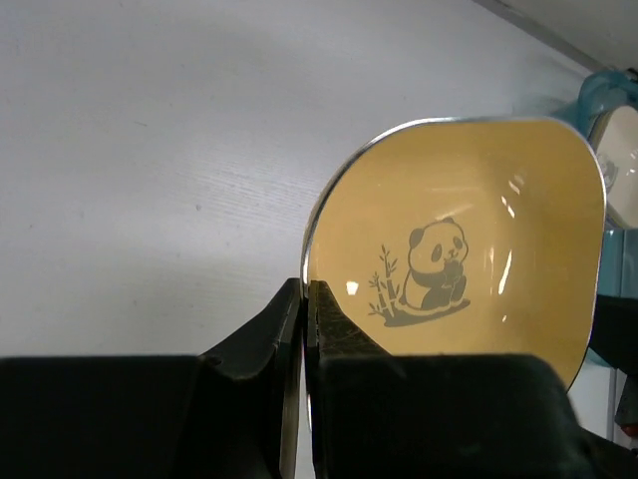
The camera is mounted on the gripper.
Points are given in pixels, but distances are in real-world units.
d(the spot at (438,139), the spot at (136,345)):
27.9 centimeters
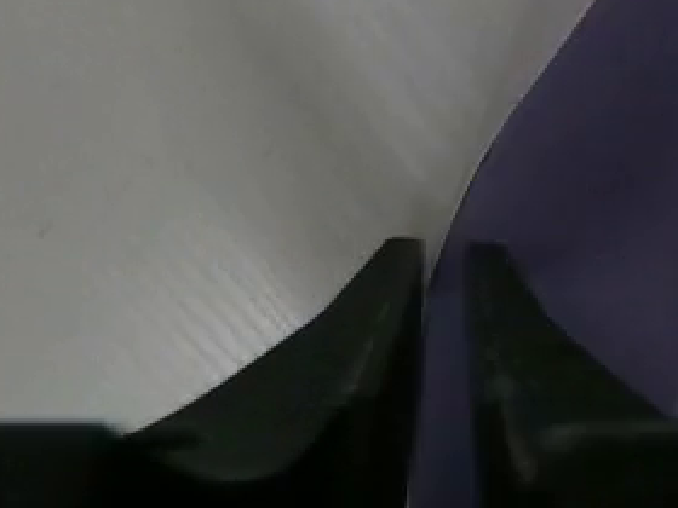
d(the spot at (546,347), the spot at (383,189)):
5.7 centimeters
